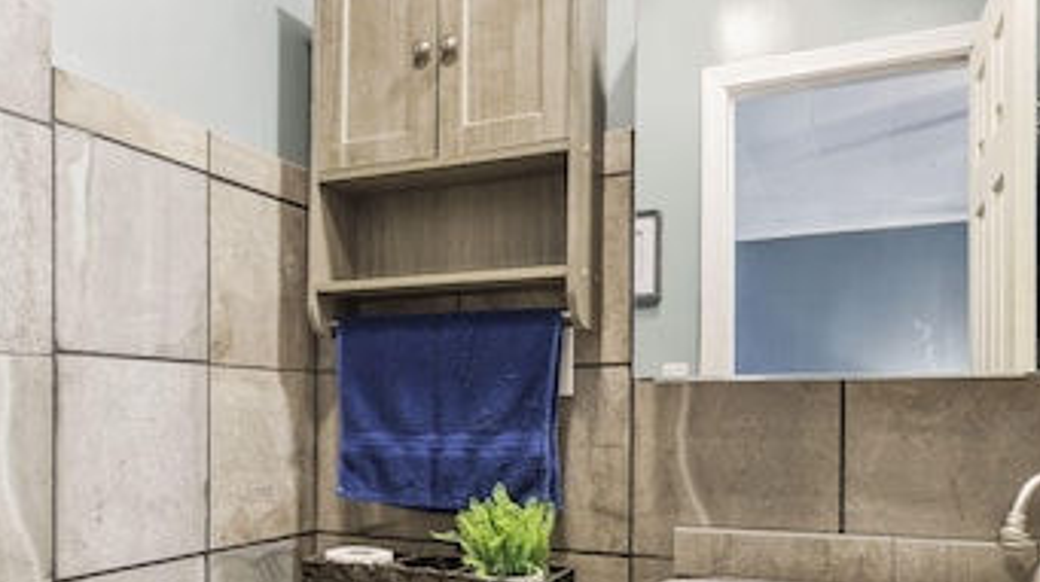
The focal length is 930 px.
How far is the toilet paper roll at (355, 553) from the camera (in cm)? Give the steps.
Edges: (323, 552), (394, 557)
Real span ≈ 12.5 cm
Span in the image = √((394 - 323)² + (557 - 552)²) = 71 px
Depth = focal length × real span / span in the image = 930 × 12.5 / 71 = 163.7 cm
